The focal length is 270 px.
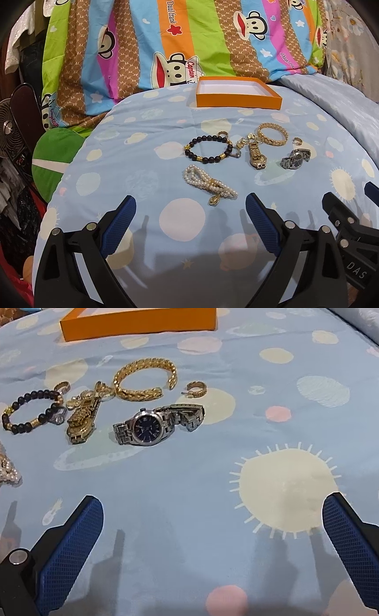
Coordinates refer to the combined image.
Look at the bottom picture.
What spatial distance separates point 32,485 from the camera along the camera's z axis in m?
0.173

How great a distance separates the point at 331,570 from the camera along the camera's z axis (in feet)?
0.400

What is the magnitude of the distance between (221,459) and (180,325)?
20.7cm

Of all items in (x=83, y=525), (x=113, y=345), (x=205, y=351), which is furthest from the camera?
(x=113, y=345)

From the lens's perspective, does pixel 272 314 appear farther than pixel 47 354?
Yes

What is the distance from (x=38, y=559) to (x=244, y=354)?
25.5 centimetres

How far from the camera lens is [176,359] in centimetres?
26.1

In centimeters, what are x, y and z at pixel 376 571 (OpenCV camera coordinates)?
(5.6, 3.7, 6.5)

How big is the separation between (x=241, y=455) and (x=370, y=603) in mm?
124

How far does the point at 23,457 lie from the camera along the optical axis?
0.191m

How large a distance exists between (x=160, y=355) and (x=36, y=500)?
0.187 metres

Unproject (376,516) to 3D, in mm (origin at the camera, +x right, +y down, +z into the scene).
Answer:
(111, 37, 135)

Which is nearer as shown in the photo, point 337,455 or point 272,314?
point 337,455

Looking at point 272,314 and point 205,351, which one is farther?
point 272,314

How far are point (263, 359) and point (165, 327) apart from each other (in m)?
0.131

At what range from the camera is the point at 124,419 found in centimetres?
20.8

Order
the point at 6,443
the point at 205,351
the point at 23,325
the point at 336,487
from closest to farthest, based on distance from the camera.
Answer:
1. the point at 336,487
2. the point at 6,443
3. the point at 205,351
4. the point at 23,325

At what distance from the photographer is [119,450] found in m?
0.188

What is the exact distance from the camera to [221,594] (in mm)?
123

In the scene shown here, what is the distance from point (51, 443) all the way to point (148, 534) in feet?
0.377

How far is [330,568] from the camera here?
123 millimetres

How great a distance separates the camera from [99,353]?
28.4 centimetres

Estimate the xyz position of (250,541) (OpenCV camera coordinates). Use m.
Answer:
(0.032, 0.043, 0.139)
